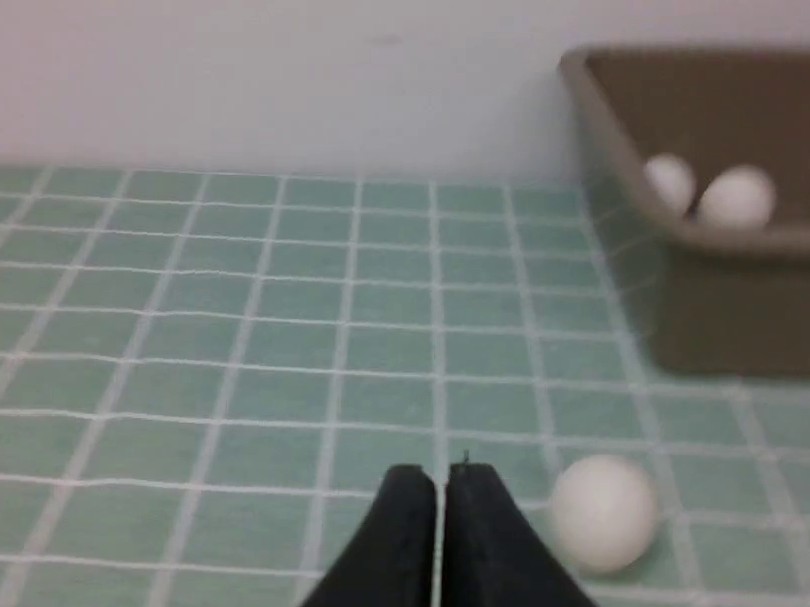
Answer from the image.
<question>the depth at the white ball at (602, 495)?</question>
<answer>About 31.2 centimetres.</answer>
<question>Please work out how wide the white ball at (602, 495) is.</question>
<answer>Close to 3.6 centimetres.</answer>
